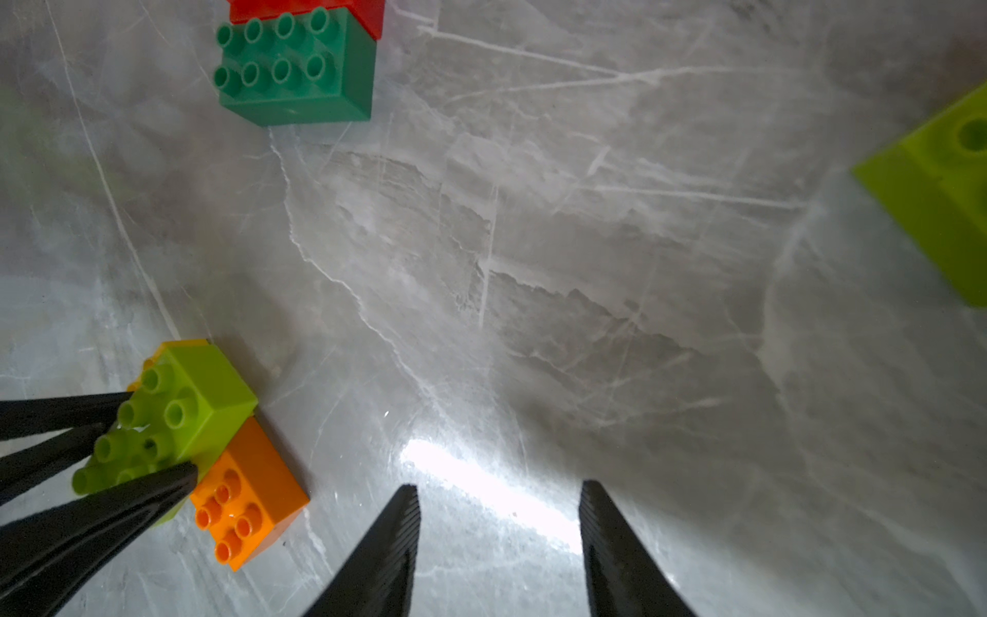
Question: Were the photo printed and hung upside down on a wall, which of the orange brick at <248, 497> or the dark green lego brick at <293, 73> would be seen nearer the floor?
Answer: the dark green lego brick

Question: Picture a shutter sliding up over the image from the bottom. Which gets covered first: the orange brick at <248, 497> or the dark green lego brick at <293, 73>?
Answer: the orange brick

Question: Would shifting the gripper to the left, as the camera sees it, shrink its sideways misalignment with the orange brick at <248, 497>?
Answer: yes

